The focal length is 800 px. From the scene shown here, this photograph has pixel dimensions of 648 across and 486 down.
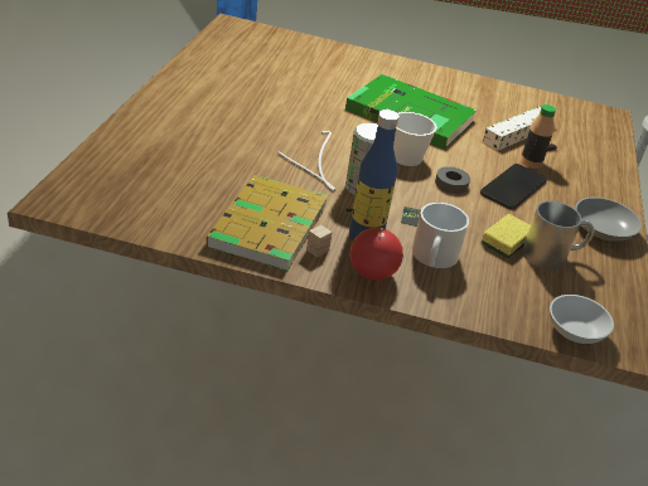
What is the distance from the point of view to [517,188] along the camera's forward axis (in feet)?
5.002

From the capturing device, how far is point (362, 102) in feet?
5.524

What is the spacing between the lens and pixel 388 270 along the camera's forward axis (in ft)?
4.017

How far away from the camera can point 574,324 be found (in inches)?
48.29

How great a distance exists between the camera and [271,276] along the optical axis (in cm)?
124.0

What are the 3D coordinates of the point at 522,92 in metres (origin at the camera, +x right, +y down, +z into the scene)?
(0.477, -0.362, 1.896)

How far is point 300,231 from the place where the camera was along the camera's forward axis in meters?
1.305

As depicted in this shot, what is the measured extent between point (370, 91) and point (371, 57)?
0.802 ft

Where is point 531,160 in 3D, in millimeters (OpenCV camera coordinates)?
(421, -168, 1600)

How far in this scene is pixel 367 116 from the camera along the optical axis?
5.535 feet

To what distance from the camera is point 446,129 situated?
1638 mm

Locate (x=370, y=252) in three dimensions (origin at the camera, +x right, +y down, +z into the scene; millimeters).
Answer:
(70, 14, 1214)

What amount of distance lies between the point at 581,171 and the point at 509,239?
0.375 m

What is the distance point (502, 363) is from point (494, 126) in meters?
0.686

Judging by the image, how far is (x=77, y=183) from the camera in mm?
1375

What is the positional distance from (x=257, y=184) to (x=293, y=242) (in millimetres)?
169

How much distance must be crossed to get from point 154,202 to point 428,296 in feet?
1.588

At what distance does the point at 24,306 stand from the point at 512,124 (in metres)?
1.250
